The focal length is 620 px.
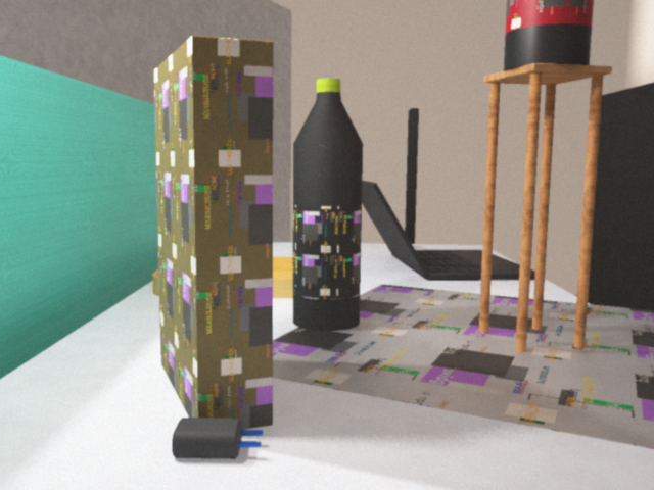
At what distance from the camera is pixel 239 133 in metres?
0.455

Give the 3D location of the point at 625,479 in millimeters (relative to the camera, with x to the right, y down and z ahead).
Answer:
(199, 157, 429)

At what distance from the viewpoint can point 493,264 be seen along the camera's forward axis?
123.5 cm

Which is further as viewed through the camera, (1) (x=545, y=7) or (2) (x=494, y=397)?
(1) (x=545, y=7)

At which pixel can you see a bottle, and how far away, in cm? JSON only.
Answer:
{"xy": [327, 215], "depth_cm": 75.7}

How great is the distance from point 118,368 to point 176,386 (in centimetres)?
10.3

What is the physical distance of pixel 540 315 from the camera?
2.628 ft

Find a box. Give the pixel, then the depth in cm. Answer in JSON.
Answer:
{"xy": [217, 226], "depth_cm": 45.7}

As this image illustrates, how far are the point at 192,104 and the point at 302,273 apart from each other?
371 mm

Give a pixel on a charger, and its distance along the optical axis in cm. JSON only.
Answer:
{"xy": [211, 438], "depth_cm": 43.1}

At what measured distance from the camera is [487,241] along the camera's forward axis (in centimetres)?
76.8

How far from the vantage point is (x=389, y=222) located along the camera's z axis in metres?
1.152

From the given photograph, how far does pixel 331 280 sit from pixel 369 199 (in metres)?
0.499

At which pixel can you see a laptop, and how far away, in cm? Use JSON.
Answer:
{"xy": [433, 260], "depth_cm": 127.1}

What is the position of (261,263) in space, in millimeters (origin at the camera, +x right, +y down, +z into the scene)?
(-51, 15, 475)

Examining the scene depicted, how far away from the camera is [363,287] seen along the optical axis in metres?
1.056

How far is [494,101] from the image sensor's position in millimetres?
746

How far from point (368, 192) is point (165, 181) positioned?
2.209 ft

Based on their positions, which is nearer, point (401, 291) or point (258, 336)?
point (258, 336)

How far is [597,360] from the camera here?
2.236 feet
